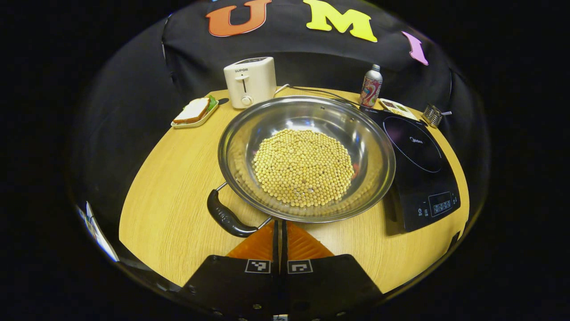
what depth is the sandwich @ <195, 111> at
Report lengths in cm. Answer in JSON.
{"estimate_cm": 33.2}
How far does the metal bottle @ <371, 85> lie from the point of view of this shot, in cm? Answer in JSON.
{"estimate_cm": 32.1}
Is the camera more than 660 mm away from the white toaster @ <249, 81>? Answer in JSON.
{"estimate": false}
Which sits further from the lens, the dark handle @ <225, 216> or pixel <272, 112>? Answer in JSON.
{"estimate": "pixel <272, 112>"}
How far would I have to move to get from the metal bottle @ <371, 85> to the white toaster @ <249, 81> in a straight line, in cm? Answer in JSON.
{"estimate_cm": 36.4}
